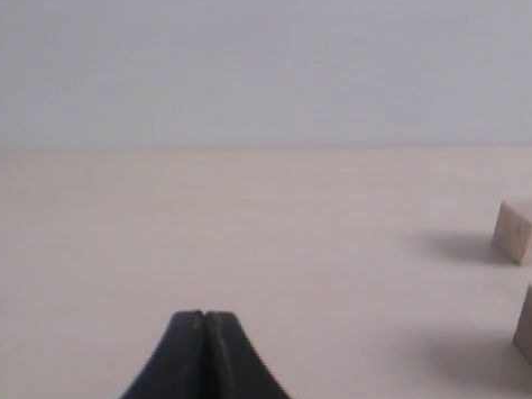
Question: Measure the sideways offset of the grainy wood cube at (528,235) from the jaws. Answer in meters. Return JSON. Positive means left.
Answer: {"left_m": -0.26}

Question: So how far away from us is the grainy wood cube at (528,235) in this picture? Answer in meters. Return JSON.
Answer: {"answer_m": 0.46}

